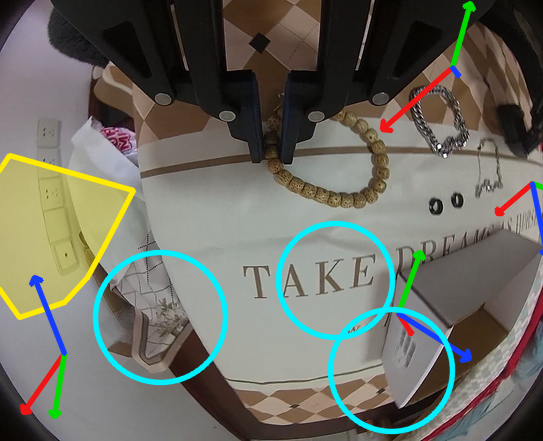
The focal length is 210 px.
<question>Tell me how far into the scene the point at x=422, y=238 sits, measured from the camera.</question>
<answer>13.5 cm</answer>
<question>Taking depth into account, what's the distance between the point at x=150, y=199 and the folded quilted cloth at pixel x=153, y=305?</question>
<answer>46.7 cm</answer>
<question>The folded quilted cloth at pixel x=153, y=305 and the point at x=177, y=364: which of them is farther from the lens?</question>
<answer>the point at x=177, y=364</answer>
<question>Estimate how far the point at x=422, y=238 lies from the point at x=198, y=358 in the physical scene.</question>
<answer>101.8 cm</answer>
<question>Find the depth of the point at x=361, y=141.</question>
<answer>12.4 cm</answer>
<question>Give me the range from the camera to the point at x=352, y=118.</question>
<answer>11.8 cm</answer>
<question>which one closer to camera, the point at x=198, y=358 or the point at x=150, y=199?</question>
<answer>the point at x=150, y=199</answer>
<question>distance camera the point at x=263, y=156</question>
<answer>12.0 cm</answer>
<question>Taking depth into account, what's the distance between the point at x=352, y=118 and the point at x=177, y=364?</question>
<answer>113.3 cm</answer>
